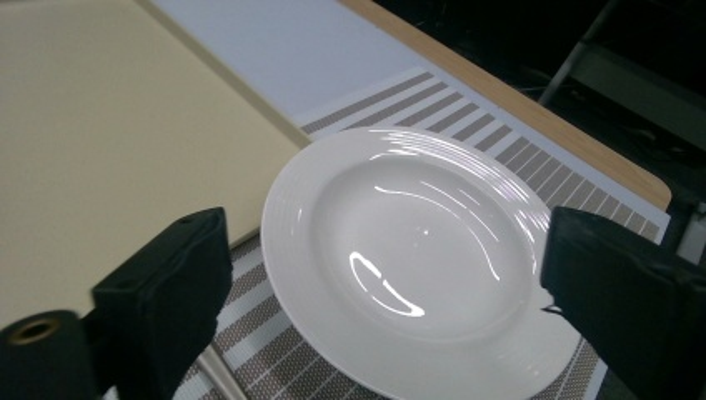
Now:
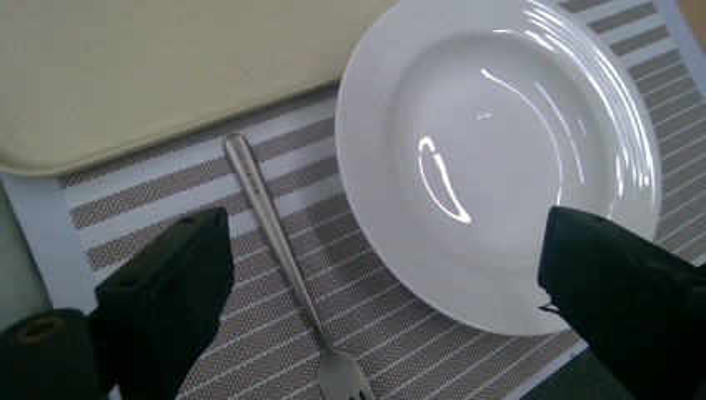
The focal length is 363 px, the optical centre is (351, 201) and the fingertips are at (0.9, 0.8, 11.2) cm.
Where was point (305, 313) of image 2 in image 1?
out of view
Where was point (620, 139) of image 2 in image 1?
[510, 202]
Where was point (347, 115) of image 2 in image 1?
[273, 252]
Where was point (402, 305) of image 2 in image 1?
out of view
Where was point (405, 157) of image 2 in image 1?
[339, 274]
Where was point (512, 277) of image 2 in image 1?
[484, 346]
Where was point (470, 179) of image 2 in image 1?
[408, 276]
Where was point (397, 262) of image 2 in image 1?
[367, 375]
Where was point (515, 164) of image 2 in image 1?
[440, 250]
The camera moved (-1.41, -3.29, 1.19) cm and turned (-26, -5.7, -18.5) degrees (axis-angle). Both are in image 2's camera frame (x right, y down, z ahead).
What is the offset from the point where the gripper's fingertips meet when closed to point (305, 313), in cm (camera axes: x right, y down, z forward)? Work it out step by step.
Match in image 1: out of view, so can't triangulate
Depth by eye ≈ 19.8 cm
Right of the camera = (x − centre x) × depth ÷ focal length = (305 − 351) × 19.8 ÷ 363 = -2.5 cm
Down from the camera = (y − centre y) × depth ÷ focal length = (313 − 201) × 19.8 ÷ 363 = 6.1 cm
Offset = (right, down, depth) − fingertips = (-2.5, 6.1, 19.8) − (0.9, 0.8, 11.2) = (-3.4, 5.3, 8.6) cm
Between the fingers? no
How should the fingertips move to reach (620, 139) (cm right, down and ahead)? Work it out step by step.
Match in image 1: (510, 202)
Lens distortion: small
Corrected for the turn = (510, 202) rotated by (26, 5.7, 18.5) degrees = (588, 91)
Parallax in y = 91 − 139 = -48 px
Pixels from centre = 91 − 201 = -110 px
Depth = (focal length × move down − pixels from centre × move ahead) ÷ parallax = (363 × (-3.29) − (-110) × 1.19) ÷ (-48) = (-1194.27 − (-130.9)) ÷ (-48) = -1063.37 ÷ (-48) = 22.2 cm
Right of the camera ≈ 16.7 cm
Down from the camera ≈ -3.8 cm
Offset = (right, down, depth) − fingertips = (16.7, -3.8, 22.2) − (0.9, 0.8, 11.2) = (15.8, -4.6, 11.0) cm
Between the fingers? no
